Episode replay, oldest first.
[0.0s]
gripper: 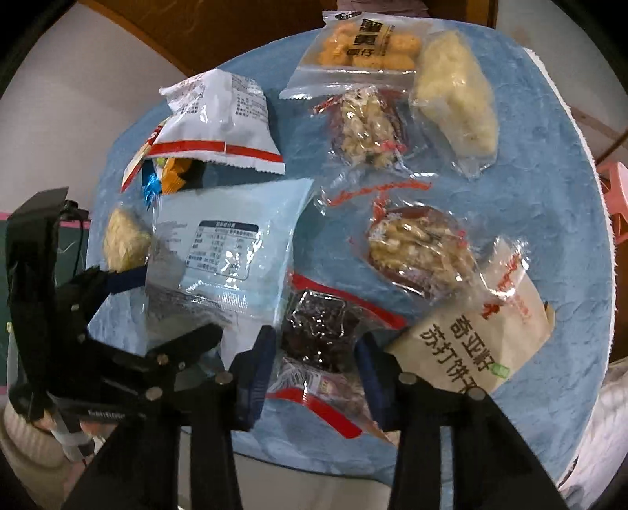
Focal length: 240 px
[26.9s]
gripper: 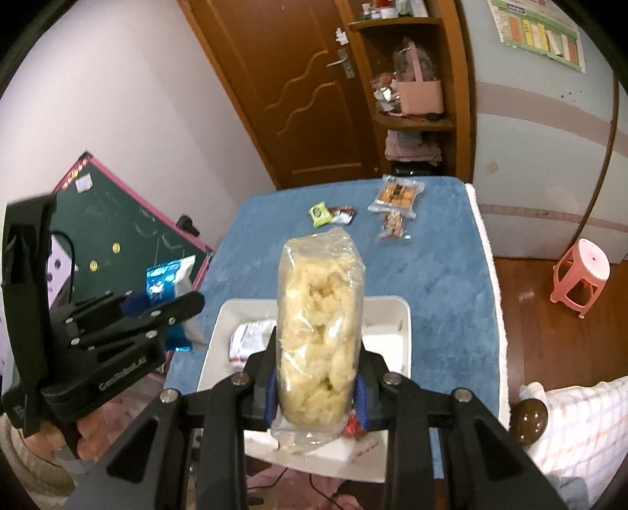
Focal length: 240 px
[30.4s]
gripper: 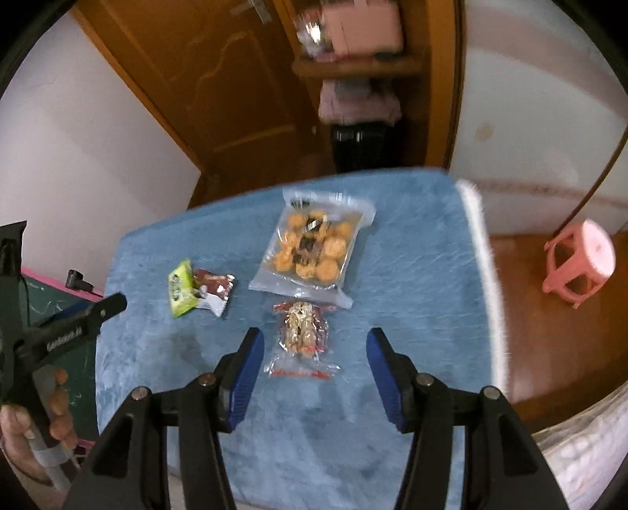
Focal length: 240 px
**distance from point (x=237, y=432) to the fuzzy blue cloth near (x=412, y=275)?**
Roughly 10.2 inches

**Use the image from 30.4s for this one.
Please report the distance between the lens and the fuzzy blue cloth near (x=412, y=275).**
Roughly 9.1 inches

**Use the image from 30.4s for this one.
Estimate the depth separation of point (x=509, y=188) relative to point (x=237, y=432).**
Roughly 13.7 inches

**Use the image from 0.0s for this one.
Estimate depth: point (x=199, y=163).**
Roughly 7.3 inches

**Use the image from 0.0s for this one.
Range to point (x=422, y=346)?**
Roughly 4.3 inches

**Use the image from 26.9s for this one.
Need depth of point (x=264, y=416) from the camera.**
Roughly 2.7 inches

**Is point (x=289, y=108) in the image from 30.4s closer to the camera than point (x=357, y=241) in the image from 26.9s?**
No

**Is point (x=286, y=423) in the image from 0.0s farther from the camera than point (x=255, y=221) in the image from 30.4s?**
No

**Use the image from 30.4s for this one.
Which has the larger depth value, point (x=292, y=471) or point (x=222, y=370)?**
Point (x=292, y=471)

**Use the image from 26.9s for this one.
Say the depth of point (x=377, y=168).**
Roughly 59.1 inches

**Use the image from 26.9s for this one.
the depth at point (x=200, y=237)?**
Roughly 47.1 inches

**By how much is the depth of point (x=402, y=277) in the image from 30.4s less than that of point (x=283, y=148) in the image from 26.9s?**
51.3 inches

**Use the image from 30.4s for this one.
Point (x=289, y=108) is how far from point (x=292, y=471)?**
Roughly 52.0 inches

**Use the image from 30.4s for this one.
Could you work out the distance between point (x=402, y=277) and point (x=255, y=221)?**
Roughly 7.9 inches

